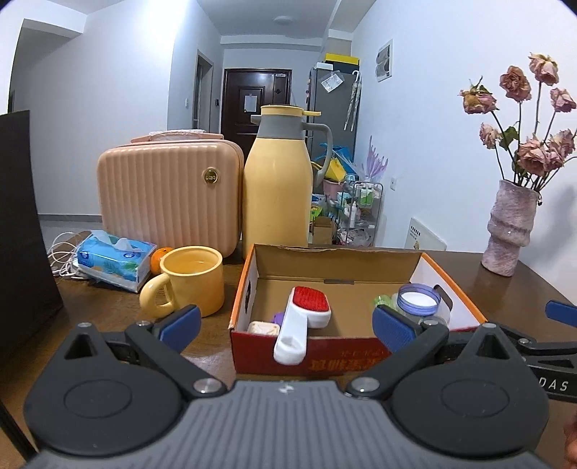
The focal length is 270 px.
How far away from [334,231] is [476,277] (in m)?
1.850

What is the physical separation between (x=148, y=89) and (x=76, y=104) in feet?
3.422

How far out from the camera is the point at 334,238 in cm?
241.9

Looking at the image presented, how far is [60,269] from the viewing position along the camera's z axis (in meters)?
0.427

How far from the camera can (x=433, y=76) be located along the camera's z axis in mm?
1179

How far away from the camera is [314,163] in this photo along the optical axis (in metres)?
2.847

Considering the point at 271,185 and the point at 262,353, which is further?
the point at 271,185

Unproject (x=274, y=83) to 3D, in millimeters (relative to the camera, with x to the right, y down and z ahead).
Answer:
(-227, -2739, 4125)

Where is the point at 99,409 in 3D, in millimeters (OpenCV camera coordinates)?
(-43, 38, 41)

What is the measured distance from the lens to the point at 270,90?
164.19 inches

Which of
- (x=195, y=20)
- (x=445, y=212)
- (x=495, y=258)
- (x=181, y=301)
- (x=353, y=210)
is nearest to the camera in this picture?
(x=181, y=301)

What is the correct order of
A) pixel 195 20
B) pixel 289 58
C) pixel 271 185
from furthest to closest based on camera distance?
pixel 289 58 → pixel 195 20 → pixel 271 185

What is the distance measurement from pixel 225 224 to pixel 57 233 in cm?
343.3

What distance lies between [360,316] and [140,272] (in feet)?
1.232

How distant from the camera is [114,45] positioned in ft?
6.235

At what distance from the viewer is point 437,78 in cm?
113.8

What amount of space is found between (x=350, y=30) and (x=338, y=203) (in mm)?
2512

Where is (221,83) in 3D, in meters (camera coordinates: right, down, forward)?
(-1.159, -2.778, 4.082)

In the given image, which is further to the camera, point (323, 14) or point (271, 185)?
point (323, 14)

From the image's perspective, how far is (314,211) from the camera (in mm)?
2790

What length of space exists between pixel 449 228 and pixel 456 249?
120 millimetres

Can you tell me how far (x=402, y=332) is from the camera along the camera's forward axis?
0.343 ft

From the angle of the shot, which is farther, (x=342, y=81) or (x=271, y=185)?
(x=342, y=81)
